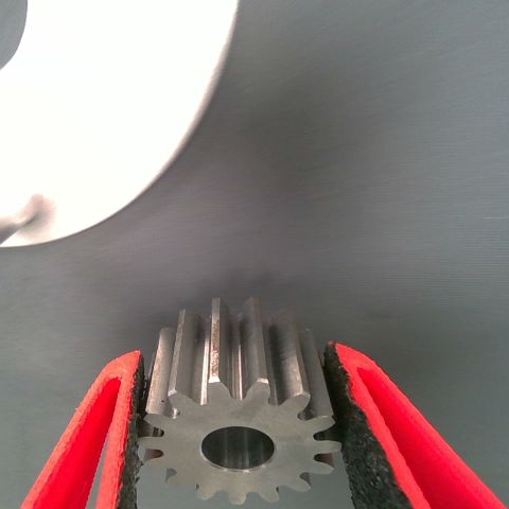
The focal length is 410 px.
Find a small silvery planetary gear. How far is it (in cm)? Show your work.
Location: (238, 405)
Opposite edges: (142, 401), (329, 401)
Size in the image = 329 - 142 = 187 px
True size ≈ 3.7 cm
Distance = focal length · true size / size in the image = 410 · 3.7 / 187 = 8.1 cm
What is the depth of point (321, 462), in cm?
8.5
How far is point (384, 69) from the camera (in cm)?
9.2
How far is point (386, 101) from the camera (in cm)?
9.5
